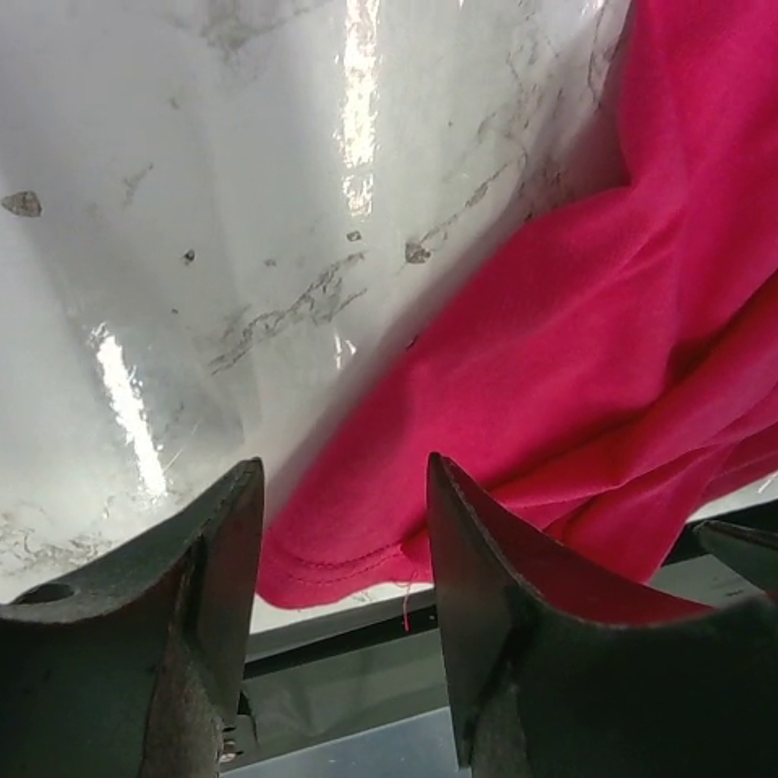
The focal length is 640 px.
Query: Distance from the end of the fingers to the red cloth at column 652, row 349, please.
Result: 8cm.
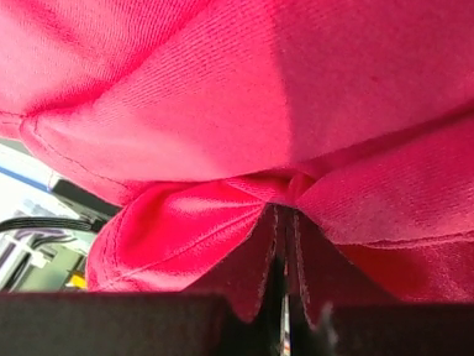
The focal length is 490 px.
Query: Distance from the end of the fingers to the red cloth at column 415, row 47, please.
Result: 7cm.
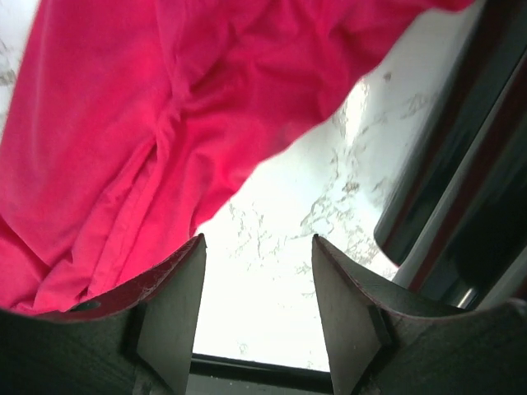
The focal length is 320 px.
Query: Distance from the end of the fingers to the red cloth at column 151, row 103, please.
Result: 14cm.
